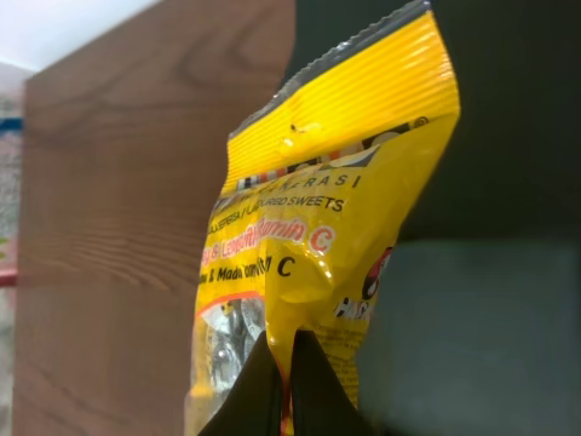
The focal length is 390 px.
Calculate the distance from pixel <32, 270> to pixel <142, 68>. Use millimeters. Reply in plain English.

distance from pixel <32, 270> to pixel <142, 68> is roughly 451 mm

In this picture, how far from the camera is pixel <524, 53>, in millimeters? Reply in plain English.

The camera is separated from pixel <524, 53> by 235 mm.

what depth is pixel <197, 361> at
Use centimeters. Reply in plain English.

Pixel <197, 361> lies at roughly 12.3 cm from the camera.

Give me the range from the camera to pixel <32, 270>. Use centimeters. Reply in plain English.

Relative to the camera, pixel <32, 270> sits at a depth of 69.8 cm.

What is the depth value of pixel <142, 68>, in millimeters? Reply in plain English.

From the lens, pixel <142, 68> is about 493 mm away.

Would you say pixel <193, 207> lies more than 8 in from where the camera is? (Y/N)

Y.

